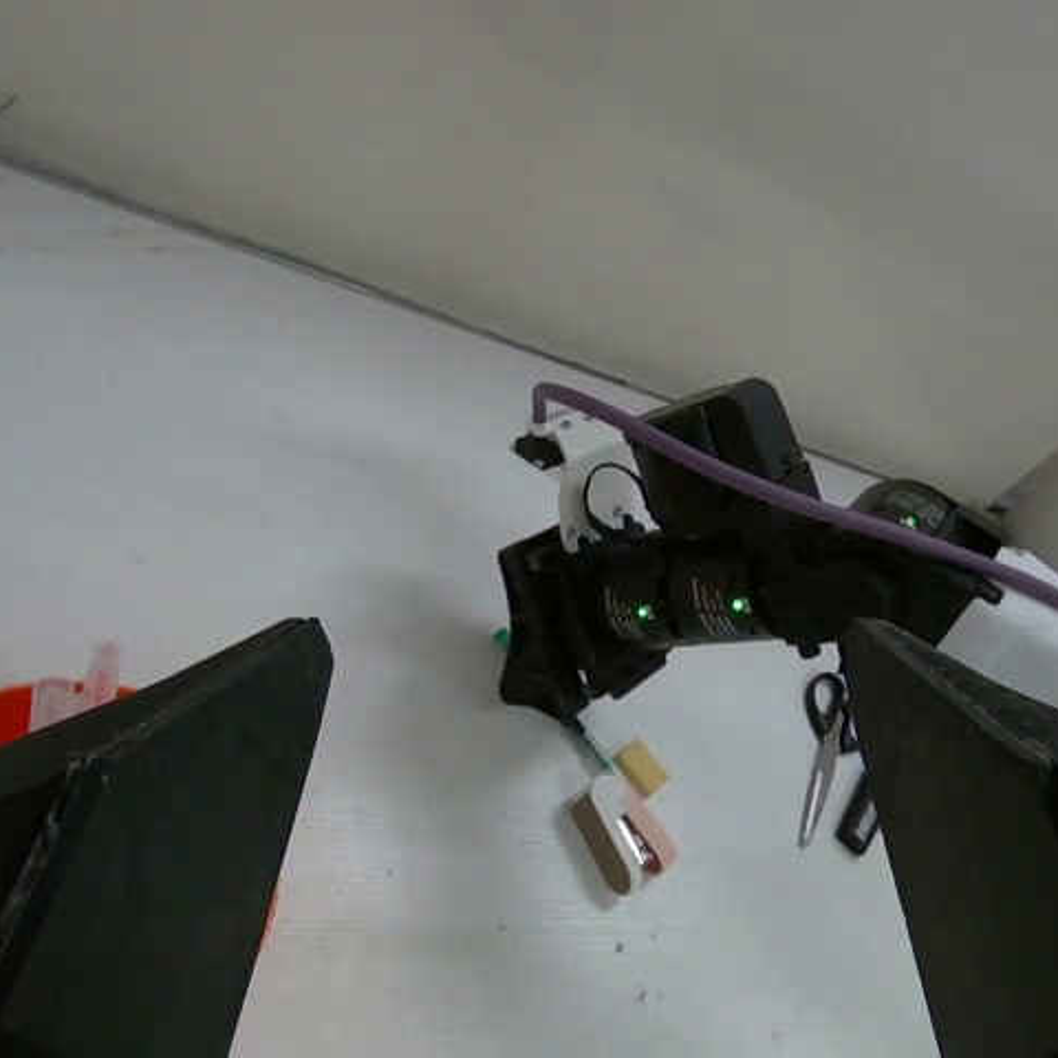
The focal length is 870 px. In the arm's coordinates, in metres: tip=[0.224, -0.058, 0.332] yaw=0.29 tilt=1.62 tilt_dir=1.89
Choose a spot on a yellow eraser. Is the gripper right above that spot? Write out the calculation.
Yellow eraser: at (635, 759)
Spot straight below the gripper: (234, 1038)
Error right in the picture ≈ 0.192 m
Error up in the picture ≈ 0.175 m
Picture right, in the arm's axes = (cos(yaw), sin(yaw)) = (cos(0.29), sin(0.29)) = (0.958, 0.286)
Picture up, in the arm's axes = (-sin(yaw), cos(yaw)) = (-0.286, 0.958)
Move = error right × picture right + error up × picture up = 0.192 × (0.958, 0.286) + 0.175 × (-0.286, 0.958) = (0.134, 0.223) m
Target = tip + move = (0.224, -0.058) + (0.134, 0.223) = (0.358, 0.165) m
Distance to move = √(0.134² + 0.223²) = 0.260 m
Lined up (within 0.02 m)? 0.260 ≥ 0.02, so no
